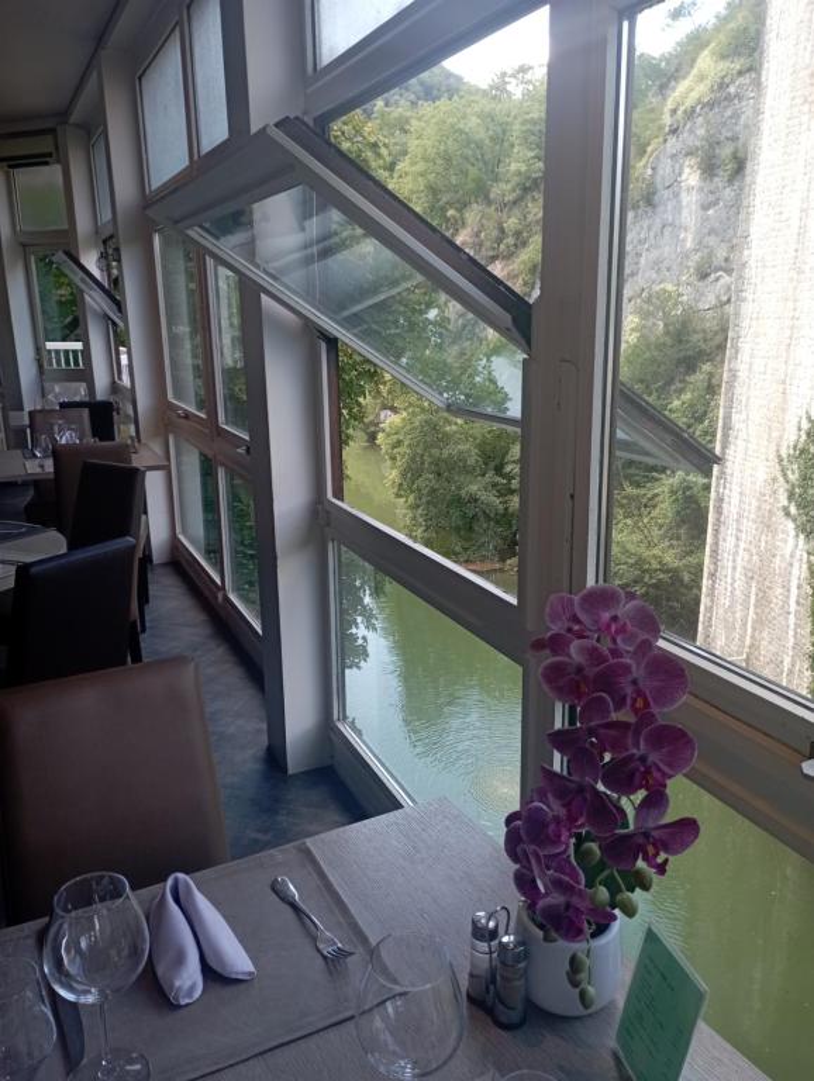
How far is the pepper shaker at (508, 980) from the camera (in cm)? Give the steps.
Edges: (514, 933), (508, 1029)
Real size: about 10.9 cm
Size in the image = sqrt((514 - 508)^2 + (1029 - 933)^2) = 96 px
Focal length: about 830 px
Depth = focal length * real size / size in the image = 830 * 10.9 / 96 = 94.2 cm
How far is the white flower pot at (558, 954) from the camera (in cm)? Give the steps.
Edges: (519, 904), (610, 1004)
Real size: about 15.4 cm
Size in the image = sqrt((610 - 519)^2 + (1004 - 904)^2) = 135 px
Depth = focal length * real size / size in the image = 830 * 15.4 / 135 = 94.7 cm
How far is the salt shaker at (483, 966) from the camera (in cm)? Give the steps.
Edges: (486, 911), (480, 1008)
Real size: about 11.3 cm
Size in the image = sqrt((486 - 480)^2 + (1008 - 911)^2) = 97 px
Depth = focal length * real size / size in the image = 830 * 11.3 / 97 = 96.7 cm
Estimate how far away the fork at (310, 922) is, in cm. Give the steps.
Edges: (271, 880), (343, 960)
Real size: about 14.4 cm
Size in the image = sqrt((343 - 271)^2 + (960 - 880)^2) = 108 px
Depth = focal length * real size / size in the image = 830 * 14.4 / 108 = 110.7 cm
